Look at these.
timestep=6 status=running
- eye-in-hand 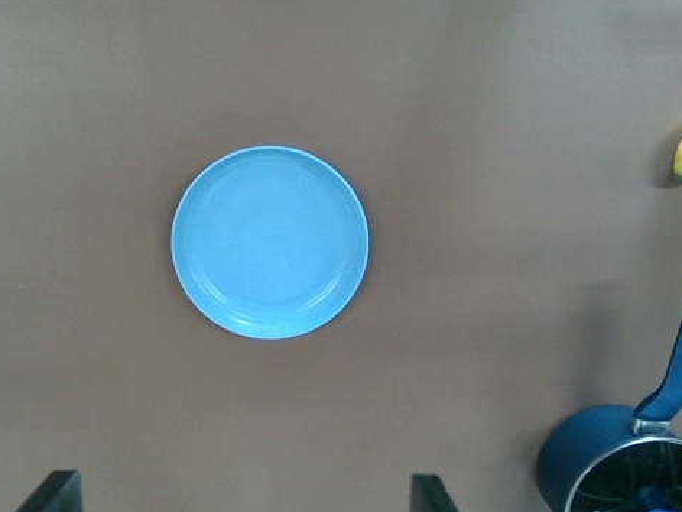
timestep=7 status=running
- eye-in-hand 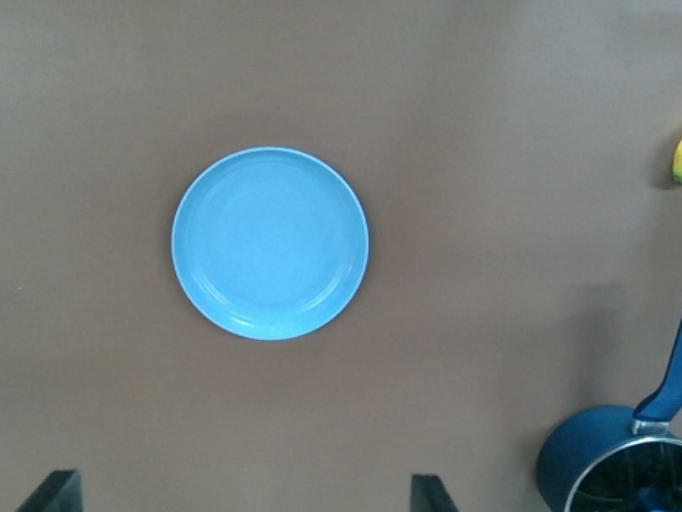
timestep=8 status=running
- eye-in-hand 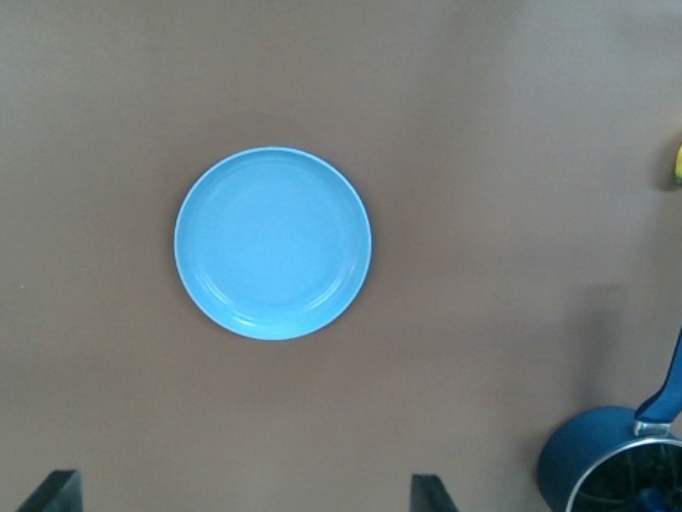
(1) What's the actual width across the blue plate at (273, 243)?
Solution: 20.3 cm
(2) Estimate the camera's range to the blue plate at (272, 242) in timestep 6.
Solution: 58.5 cm
